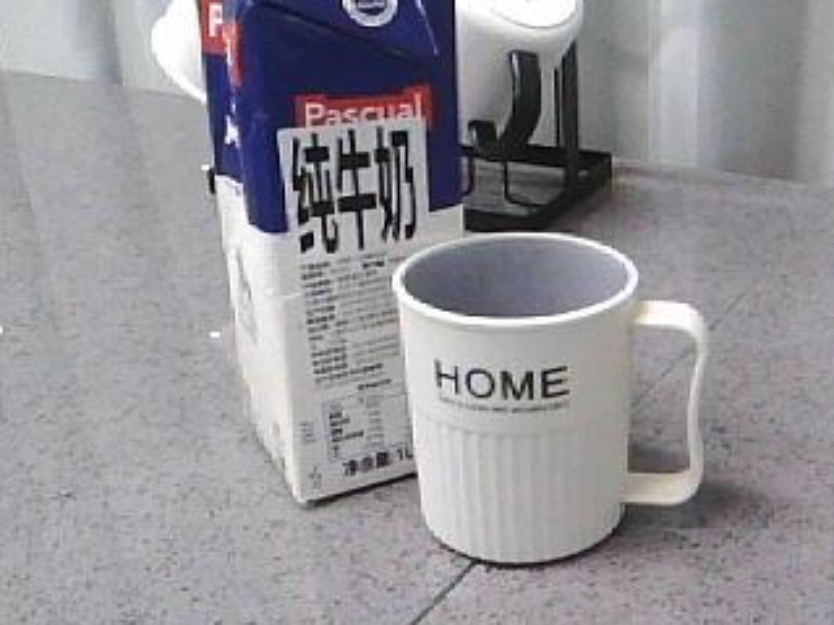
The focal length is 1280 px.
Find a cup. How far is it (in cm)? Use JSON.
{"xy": [524, 406], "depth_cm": 41.9}
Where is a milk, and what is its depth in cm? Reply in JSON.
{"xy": [328, 210], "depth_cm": 43.6}
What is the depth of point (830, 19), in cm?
81.3
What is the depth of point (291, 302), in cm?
44.4
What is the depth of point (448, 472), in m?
0.441
